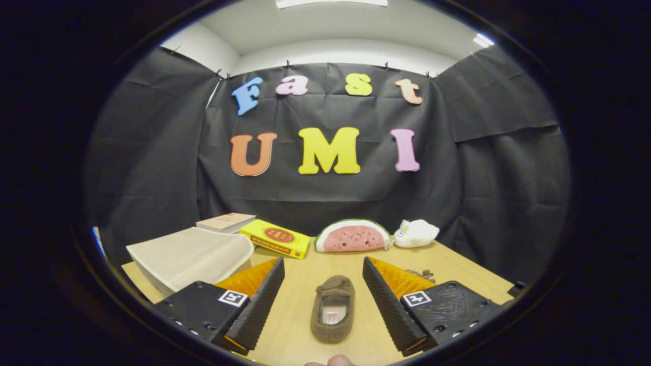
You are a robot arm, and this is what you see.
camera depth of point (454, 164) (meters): 0.890
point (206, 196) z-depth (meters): 0.910
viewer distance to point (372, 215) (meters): 0.937
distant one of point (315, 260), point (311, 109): point (311, 109)
